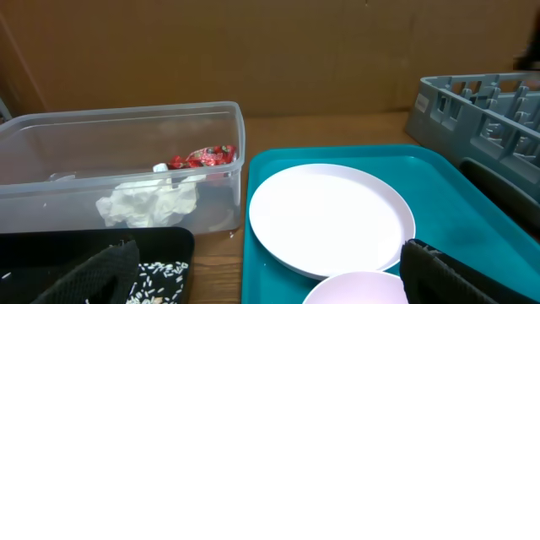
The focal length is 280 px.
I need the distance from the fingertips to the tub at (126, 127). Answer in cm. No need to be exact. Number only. 39
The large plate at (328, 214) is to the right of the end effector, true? Yes.
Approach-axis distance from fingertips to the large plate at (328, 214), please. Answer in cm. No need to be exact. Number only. 20
